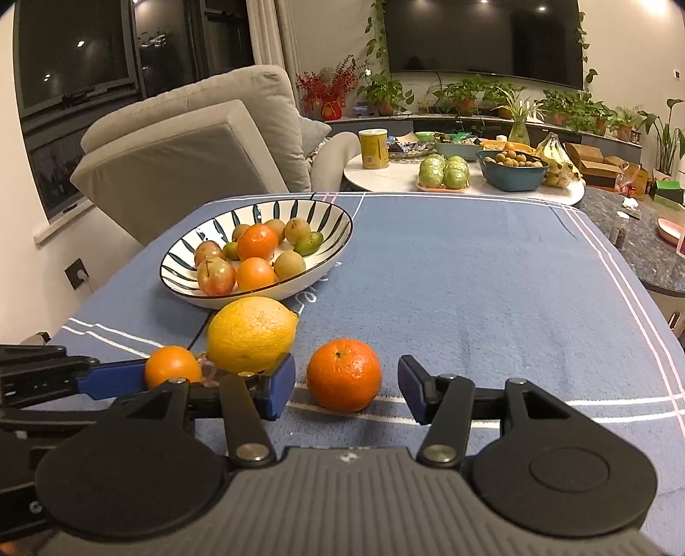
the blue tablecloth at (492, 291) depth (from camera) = 9.3 in.
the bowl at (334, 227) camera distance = 12.1 in.
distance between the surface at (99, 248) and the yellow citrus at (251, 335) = 47.9 in.
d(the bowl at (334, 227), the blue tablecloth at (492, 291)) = 6.3 in.
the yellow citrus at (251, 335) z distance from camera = 6.9 in.
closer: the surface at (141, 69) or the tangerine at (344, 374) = The tangerine at (344, 374).
